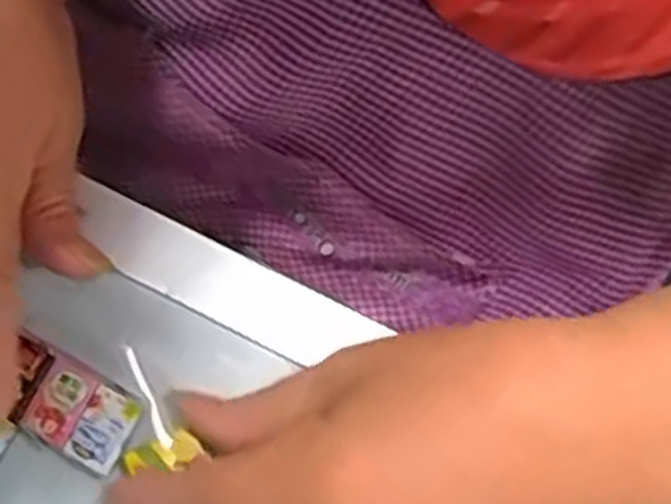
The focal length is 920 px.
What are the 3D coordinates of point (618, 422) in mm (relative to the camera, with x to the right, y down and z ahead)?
(70, 44, 259)

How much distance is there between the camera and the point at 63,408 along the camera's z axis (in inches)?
11.19

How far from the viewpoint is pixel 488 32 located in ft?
0.803

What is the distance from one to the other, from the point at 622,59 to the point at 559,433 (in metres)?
0.094

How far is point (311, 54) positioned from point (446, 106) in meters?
0.049

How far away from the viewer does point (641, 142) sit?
1.121ft

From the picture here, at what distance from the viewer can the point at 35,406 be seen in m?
0.282

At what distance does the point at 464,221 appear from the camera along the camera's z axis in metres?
0.343

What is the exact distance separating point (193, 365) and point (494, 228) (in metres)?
0.118

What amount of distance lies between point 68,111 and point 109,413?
0.098 meters

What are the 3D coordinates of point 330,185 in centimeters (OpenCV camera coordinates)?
(-0.3, -2.4, 34.2)

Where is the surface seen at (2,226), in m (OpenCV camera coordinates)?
(-0.099, -0.007, 0.262)

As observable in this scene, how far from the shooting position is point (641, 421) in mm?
262

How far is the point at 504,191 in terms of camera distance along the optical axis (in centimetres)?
33.6

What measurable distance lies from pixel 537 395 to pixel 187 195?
0.169 metres

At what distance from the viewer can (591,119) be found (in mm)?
323

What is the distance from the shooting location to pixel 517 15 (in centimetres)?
23.2
